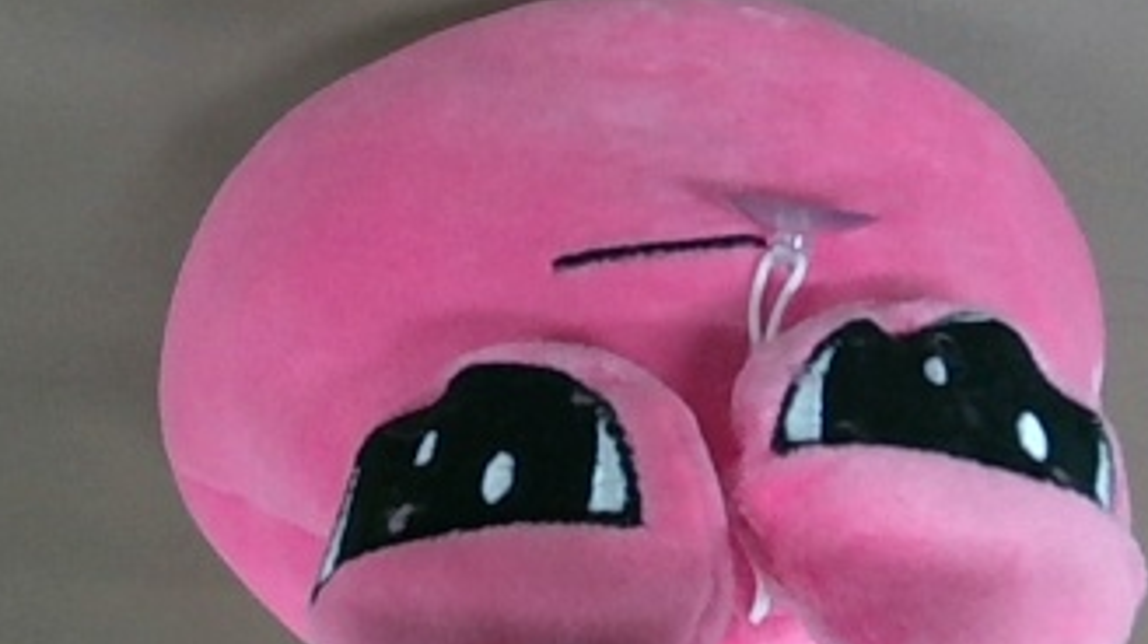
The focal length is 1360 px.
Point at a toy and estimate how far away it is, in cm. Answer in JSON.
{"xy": [635, 348], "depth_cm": 20.7}
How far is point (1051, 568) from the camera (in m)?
0.17
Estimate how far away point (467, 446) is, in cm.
18.0
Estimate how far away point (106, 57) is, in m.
0.33
